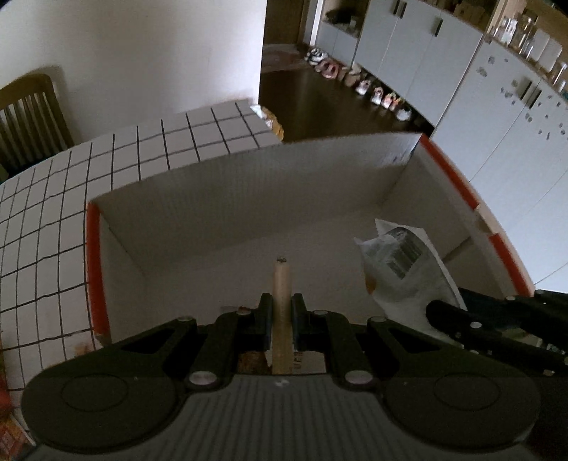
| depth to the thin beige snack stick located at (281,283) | 14.7cm. |
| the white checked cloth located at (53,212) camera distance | 24.2cm. |
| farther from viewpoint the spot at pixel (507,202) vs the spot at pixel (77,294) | The spot at pixel (507,202). |
